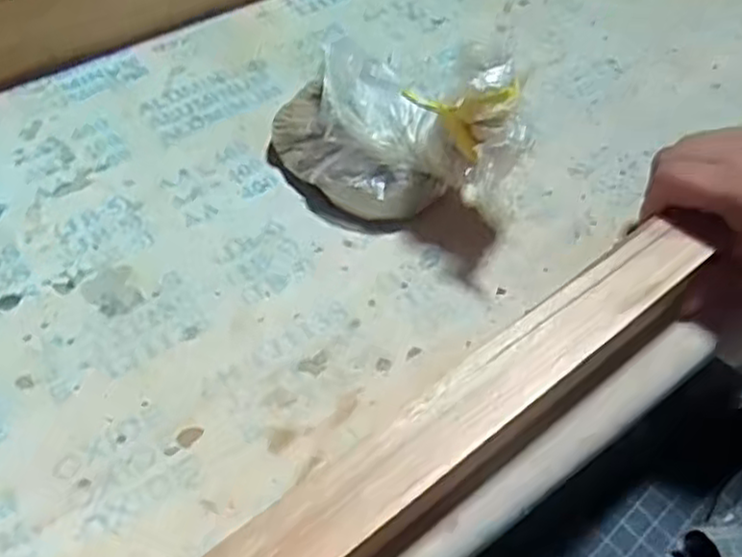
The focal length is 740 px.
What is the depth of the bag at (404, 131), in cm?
43.4
